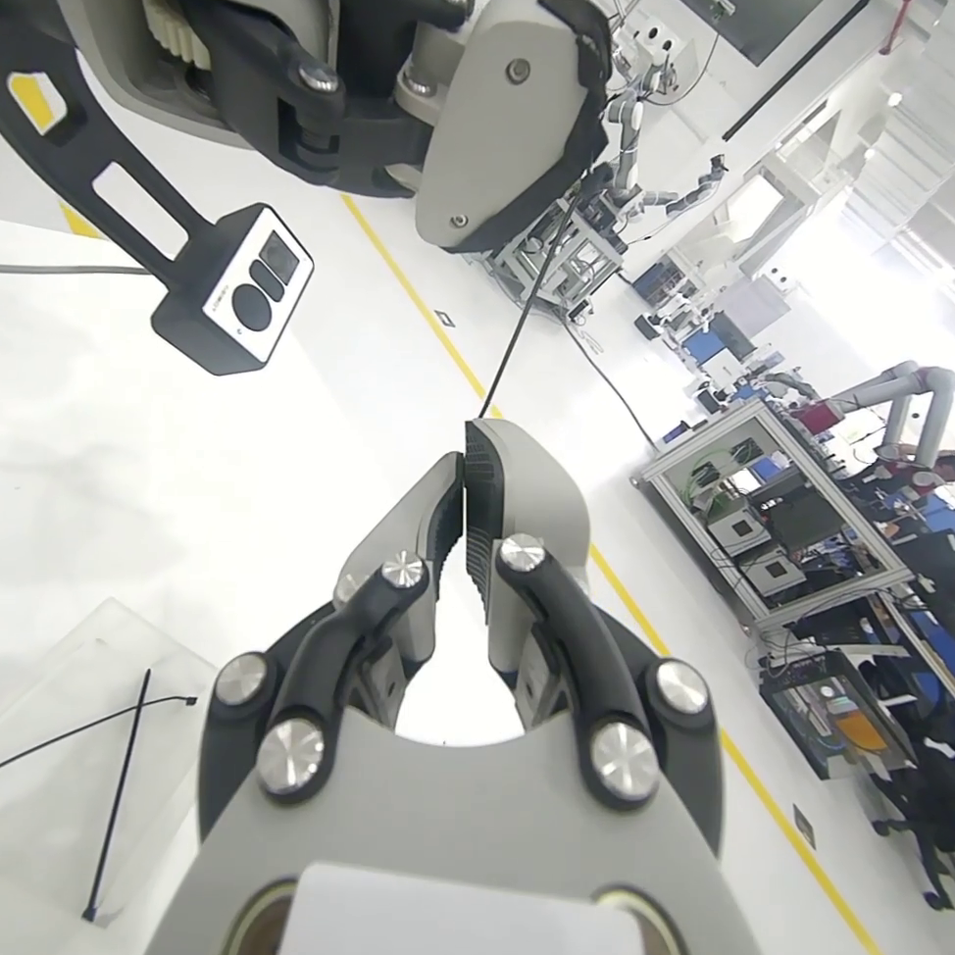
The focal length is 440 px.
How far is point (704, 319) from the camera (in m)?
5.80
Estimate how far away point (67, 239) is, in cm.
38.2
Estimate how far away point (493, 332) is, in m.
3.05
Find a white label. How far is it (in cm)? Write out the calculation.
Pixel: (365, 932)
Edge pixels: (285, 931), (639, 931)
Apparent span = 639 - 285 = 354 px
Physical span ~ 3.6 cm
Depth = focal length * physical span / apparent span = 440 * 3.6 / 354 = 4.5 cm
